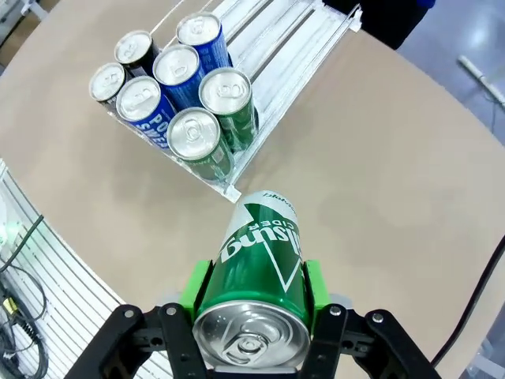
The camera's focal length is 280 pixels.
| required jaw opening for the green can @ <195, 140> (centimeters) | 4.5 |
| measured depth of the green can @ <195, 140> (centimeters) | 25.9 |
